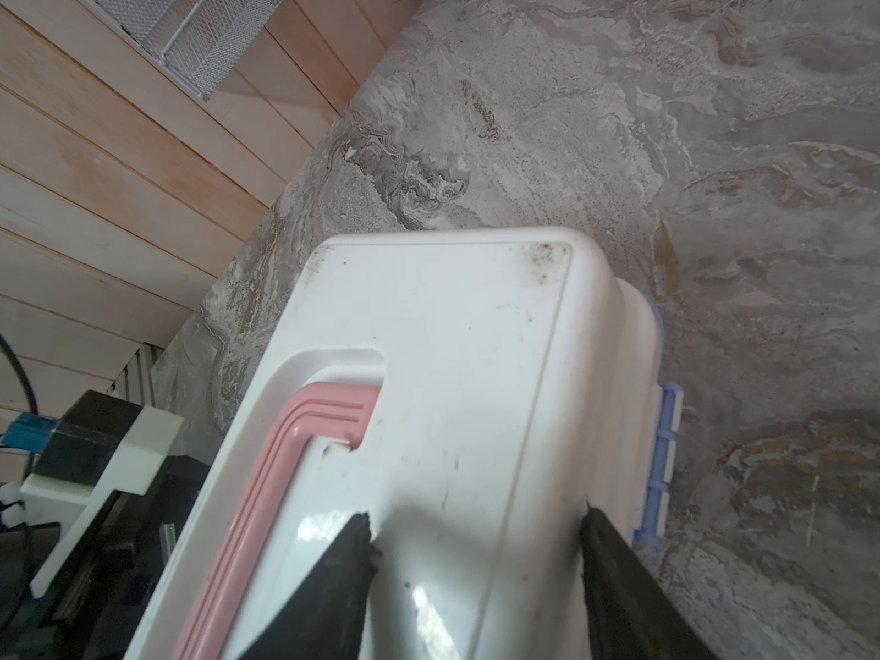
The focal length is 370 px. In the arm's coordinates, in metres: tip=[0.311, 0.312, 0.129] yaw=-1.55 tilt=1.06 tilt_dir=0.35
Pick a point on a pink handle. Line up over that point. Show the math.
Pink handle: pixel (330, 408)
Where the gripper would land: (463, 534)
Gap right in the image: about -0.049 m
Gap up in the image: about 0.036 m
Image right, in the arm's axes = (cos(yaw), sin(yaw)) = (cos(-1.55), sin(-1.55)) = (0.021, -1.000)
Image up, in the arm's axes = (-sin(yaw), cos(yaw)) = (1.000, 0.021)
Move = gap right * image right + gap up * image up = -0.049 * (0.021, -1.000) + 0.036 * (1.000, 0.021) = (0.035, 0.050) m
Target = tip + move = (0.311, 0.312) + (0.035, 0.050) = (0.346, 0.362) m
Distance to move = sqrt(0.035^2 + 0.050^2) = 0.061 m
Lined up already (within 0.02 m)? 0.061 >= 0.02, so no
